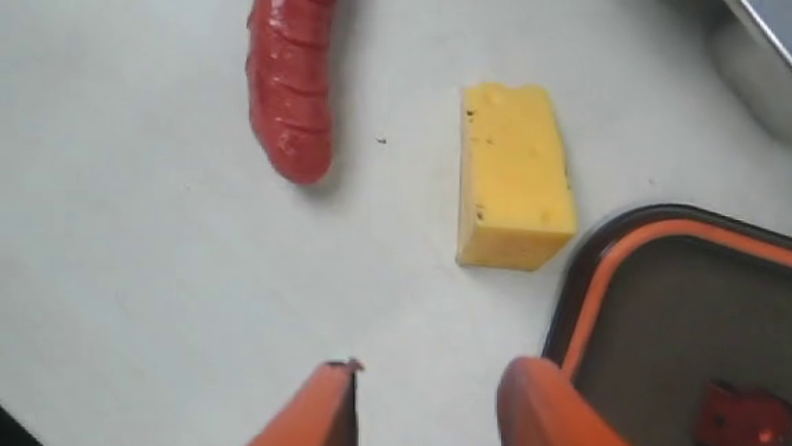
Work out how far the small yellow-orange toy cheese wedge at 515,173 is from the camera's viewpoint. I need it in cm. I'd estimate 23.4cm.
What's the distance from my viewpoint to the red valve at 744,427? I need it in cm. Maybe 27.4cm.
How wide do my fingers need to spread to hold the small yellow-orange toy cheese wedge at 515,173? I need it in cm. 3.9cm
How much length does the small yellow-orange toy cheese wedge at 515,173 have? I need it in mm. I'd say 69mm.
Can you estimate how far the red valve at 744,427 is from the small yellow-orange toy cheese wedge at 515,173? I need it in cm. Around 14.2cm, point to point.
